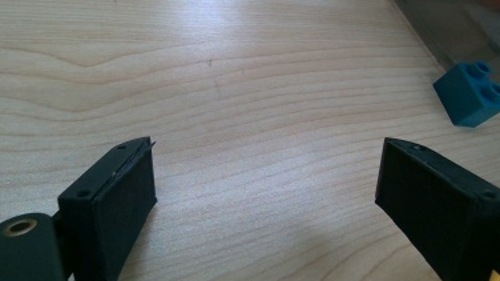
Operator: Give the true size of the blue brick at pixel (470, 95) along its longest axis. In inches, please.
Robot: 1.3 inches
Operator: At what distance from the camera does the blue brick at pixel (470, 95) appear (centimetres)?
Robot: 15.6 centimetres
